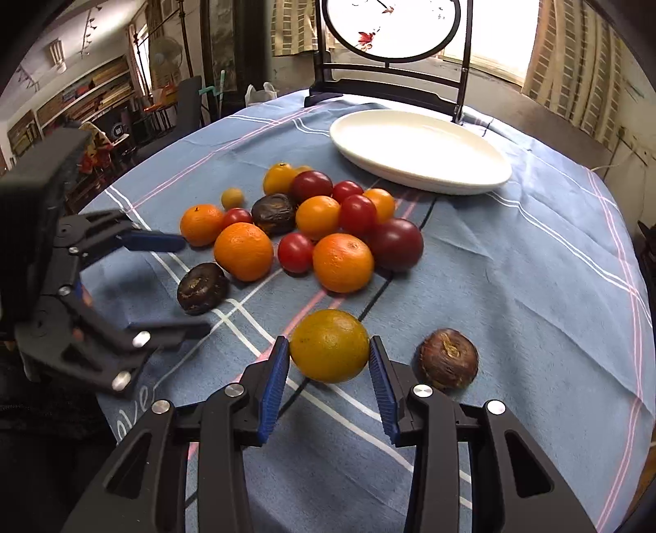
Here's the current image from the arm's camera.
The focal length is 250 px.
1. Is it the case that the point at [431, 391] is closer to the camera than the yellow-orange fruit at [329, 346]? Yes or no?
yes
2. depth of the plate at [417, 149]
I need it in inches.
The plate at [417, 149] sits about 12.6in away.
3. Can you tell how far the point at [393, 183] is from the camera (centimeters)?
It's roughly 26.8cm from the lens.
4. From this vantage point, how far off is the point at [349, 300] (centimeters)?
It's 17.8cm away.
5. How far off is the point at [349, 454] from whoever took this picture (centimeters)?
Estimated at 11.1cm.
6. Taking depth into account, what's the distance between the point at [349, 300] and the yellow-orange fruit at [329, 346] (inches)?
Approximately 2.9in.
